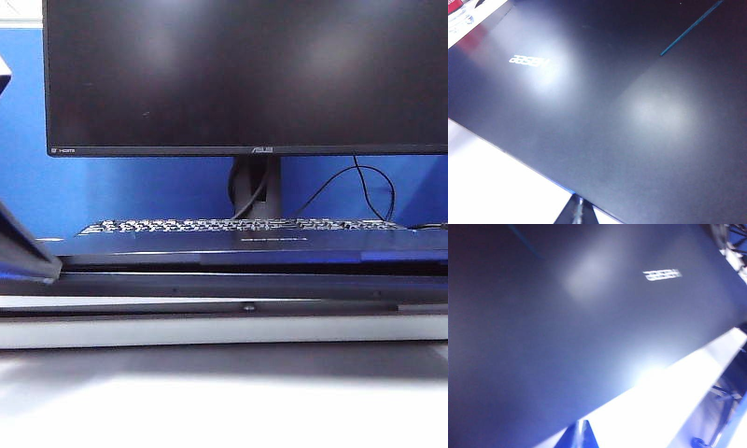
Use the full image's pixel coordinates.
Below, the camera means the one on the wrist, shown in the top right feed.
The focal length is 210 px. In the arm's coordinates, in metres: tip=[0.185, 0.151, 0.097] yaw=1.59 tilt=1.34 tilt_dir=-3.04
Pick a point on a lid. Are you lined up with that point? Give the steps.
Lid: pixel (635, 117)
Where the gripper would land, going straight down: (580, 193)
Error right in the picture ≈ 0.030 m
Error up in the picture ≈ 0.035 m
Picture right, in the arm's axes = (cos(yaw), sin(yaw)) = (cos(1.59), sin(1.59)) = (-0.019, 1.000)
Picture up, in the arm's axes = (-sin(yaw), cos(yaw)) = (-1.000, -0.019)
Move = error right * picture right + error up * picture up = 0.030 * (-0.019, 1.000) + 0.035 * (-1.000, -0.019) = (-0.036, 0.029) m
New position = tip + move = (0.185, 0.151) + (-0.036, 0.029) = (0.149, 0.180) m
Distance to move = sqrt((-0.036)^2 + 0.029^2) = 0.046 m
Lined up (within 0.02 m)? 0.046 >= 0.02, so no
